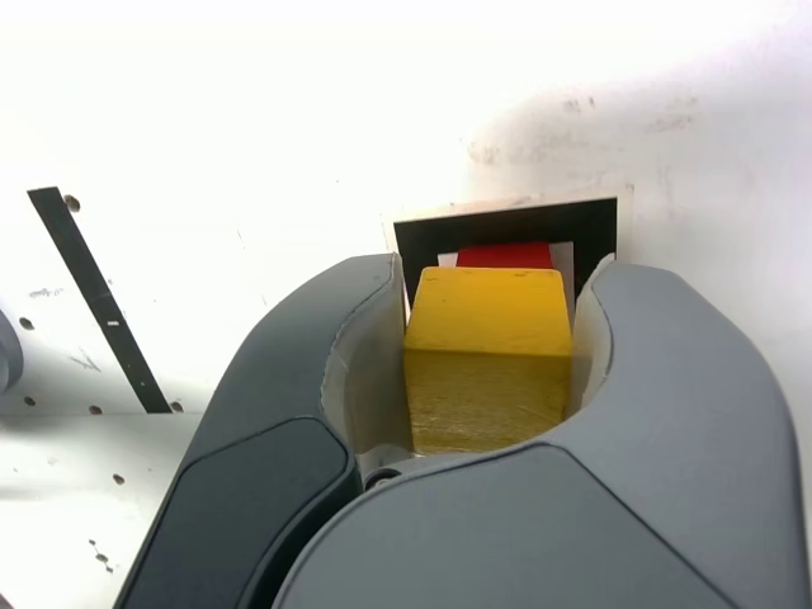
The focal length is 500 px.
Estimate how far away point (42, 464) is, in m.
0.371
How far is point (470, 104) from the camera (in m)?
0.199
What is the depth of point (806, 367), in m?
0.228
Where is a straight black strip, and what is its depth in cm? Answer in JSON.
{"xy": [55, 215], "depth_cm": 26.0}
